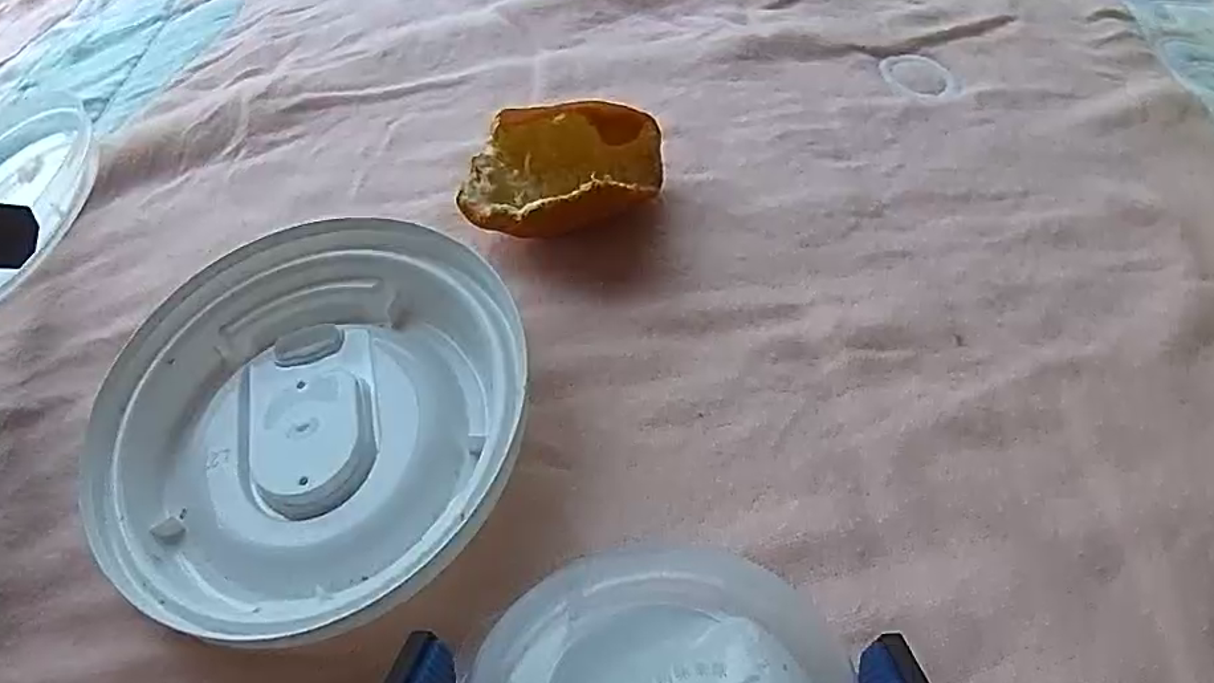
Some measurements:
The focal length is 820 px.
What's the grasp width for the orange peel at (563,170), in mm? About 47 millimetres.
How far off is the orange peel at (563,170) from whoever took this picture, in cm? About 18.0 centimetres.
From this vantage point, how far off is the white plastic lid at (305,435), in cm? About 15.4 centimetres.
